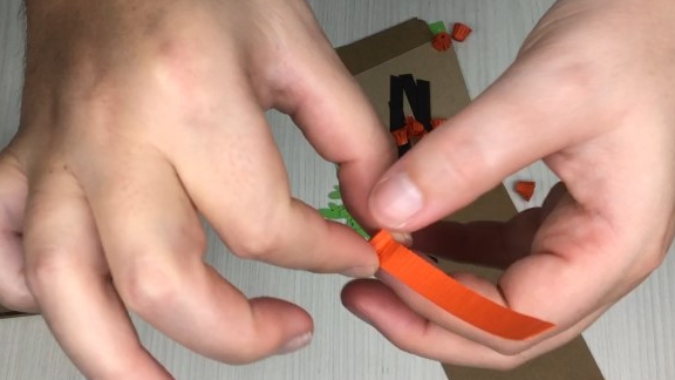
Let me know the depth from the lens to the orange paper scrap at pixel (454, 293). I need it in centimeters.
27.5 centimeters
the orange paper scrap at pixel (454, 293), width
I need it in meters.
0.009 meters
